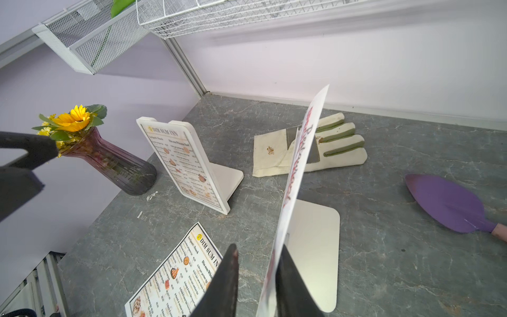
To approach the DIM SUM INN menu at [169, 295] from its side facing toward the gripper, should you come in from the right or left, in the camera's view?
right
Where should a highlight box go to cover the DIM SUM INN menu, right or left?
left
